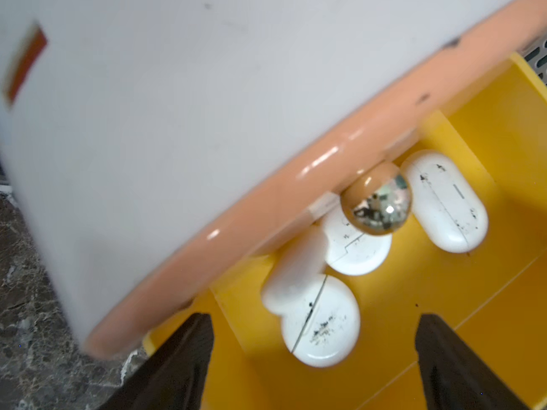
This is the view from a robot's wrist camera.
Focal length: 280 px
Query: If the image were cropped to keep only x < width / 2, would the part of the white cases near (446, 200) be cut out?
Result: Yes.
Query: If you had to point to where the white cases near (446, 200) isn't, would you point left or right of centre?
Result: Left.
